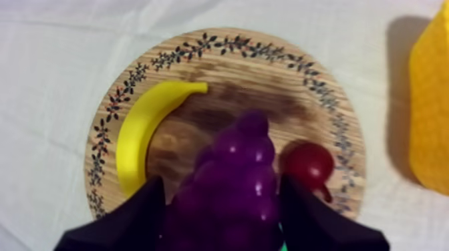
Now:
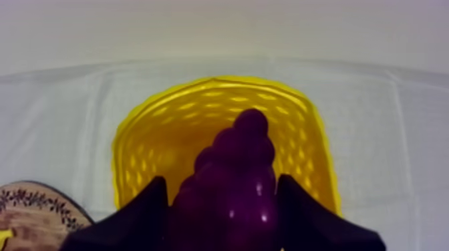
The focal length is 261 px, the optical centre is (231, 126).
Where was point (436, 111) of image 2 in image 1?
out of view
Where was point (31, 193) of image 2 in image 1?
[260, 44]
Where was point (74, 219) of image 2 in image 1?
[322, 84]
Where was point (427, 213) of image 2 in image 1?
out of view
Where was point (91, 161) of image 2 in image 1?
[341, 33]
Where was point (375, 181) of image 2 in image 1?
out of view
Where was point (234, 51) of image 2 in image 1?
out of view
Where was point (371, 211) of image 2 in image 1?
out of view
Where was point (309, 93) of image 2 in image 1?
out of view
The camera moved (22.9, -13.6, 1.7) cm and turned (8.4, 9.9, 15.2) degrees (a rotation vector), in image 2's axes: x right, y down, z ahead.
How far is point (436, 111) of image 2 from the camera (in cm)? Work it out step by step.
Same point in image 1: out of view, so can't triangulate
Estimated depth: about 34.7 cm
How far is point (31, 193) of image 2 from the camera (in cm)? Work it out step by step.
Same point in image 1: (260, 44)
Lens distortion: too large to triangulate
Estimated depth: about 25.9 cm
